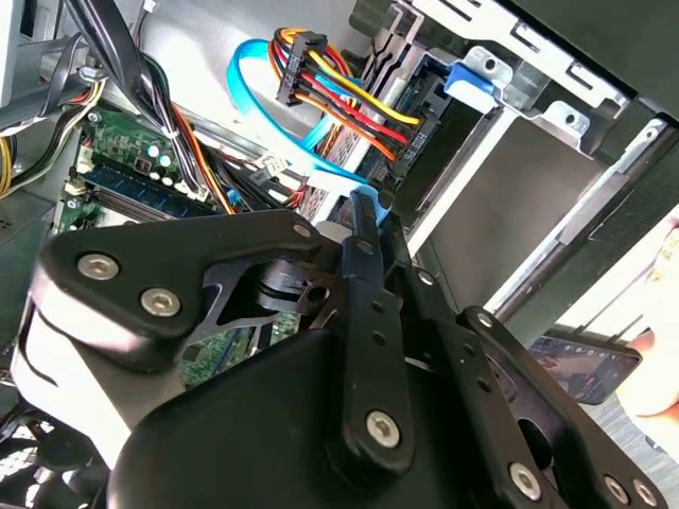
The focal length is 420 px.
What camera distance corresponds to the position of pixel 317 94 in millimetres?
142

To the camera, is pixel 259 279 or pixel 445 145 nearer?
pixel 259 279

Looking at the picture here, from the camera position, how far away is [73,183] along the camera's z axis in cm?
28.7

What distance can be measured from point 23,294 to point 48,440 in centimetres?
11.7

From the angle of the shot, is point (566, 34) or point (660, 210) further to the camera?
point (660, 210)

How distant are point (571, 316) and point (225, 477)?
418 millimetres

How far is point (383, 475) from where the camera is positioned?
59 millimetres

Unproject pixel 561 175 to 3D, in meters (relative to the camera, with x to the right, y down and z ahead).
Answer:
(0.101, -0.035, 0.189)

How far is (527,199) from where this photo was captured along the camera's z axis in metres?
0.211

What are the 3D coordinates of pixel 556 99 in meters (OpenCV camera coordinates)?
(0.075, -0.052, 0.143)

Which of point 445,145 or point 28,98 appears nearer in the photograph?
point 445,145

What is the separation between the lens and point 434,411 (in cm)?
8.1

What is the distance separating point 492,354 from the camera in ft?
0.358

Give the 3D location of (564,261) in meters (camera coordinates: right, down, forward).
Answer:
(0.086, 0.004, 0.158)

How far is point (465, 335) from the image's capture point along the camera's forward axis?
9.8 cm

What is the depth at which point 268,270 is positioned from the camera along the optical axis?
10.7 cm

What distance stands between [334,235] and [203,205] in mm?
200

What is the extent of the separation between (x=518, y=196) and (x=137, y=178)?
249 mm

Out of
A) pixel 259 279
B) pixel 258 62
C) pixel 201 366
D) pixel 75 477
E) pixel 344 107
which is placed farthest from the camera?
pixel 201 366

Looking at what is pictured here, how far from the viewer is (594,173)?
6.49 inches

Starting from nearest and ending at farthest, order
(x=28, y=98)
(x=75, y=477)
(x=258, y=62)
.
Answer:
(x=28, y=98)
(x=258, y=62)
(x=75, y=477)

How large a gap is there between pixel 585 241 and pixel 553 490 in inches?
4.35

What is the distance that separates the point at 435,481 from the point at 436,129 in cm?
12.0
